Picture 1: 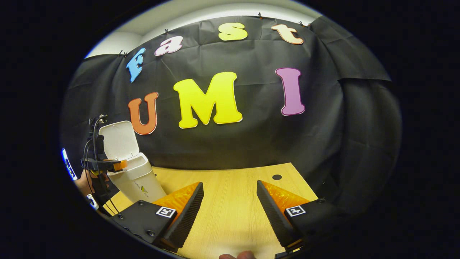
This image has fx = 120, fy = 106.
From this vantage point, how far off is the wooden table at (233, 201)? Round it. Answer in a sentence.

Its depth is about 44 cm.

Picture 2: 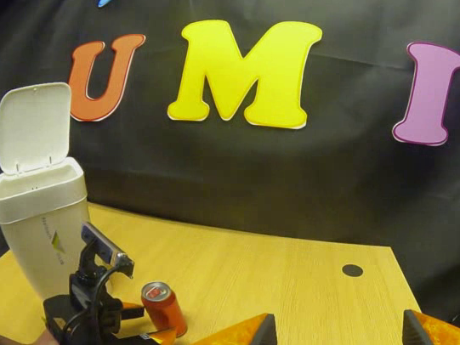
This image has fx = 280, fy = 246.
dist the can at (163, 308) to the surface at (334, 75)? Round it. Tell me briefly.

About 64 cm, straight-line.

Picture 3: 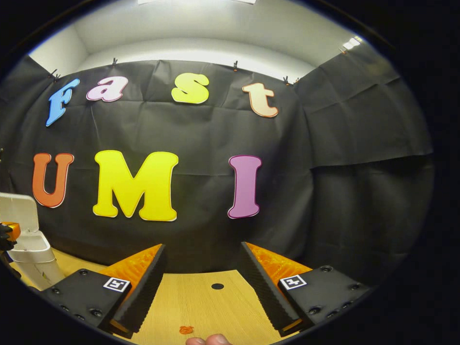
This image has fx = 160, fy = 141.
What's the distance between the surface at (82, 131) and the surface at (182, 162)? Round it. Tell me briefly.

Around 49 cm, point to point.

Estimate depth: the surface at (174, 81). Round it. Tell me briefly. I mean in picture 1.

55 cm from the camera.

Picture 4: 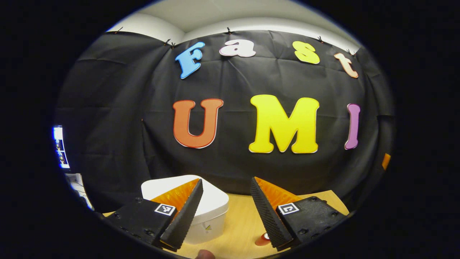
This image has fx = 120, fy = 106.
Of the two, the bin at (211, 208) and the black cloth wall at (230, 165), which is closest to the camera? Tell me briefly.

the bin

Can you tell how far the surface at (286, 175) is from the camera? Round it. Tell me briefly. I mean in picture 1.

Roughly 58 cm.

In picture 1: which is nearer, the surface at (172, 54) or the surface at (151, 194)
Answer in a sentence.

I'd say the surface at (151, 194).

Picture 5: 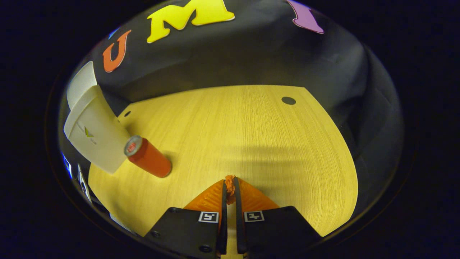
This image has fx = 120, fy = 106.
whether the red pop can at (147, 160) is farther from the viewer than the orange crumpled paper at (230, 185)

yes

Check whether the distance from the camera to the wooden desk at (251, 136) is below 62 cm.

yes

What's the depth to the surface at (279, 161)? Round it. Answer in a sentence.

The surface at (279, 161) sits about 23 cm away.

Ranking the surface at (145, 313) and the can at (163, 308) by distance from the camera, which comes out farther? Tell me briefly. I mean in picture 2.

The surface at (145, 313), by depth.

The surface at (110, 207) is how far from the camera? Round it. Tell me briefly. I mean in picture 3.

About 46 cm from the camera.

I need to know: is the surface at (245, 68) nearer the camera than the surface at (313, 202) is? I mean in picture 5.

no

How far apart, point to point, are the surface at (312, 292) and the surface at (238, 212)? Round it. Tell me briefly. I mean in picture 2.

Close to 32 cm.

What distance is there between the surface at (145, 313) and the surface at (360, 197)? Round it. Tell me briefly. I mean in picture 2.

Looks like 60 cm.

